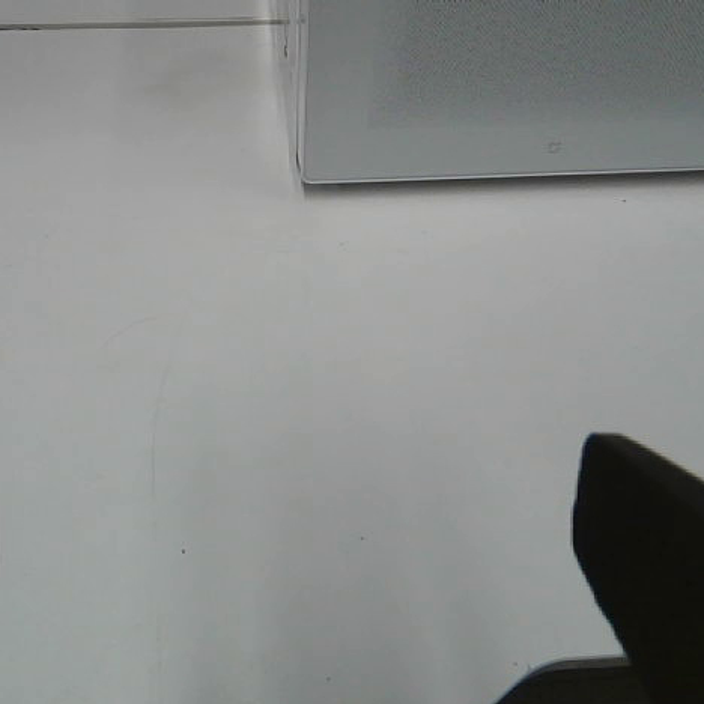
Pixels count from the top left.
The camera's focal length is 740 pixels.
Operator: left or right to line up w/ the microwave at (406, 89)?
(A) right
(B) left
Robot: A
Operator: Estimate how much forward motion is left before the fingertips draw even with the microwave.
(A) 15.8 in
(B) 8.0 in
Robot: A
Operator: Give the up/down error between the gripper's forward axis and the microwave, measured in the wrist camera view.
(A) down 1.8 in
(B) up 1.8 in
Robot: B
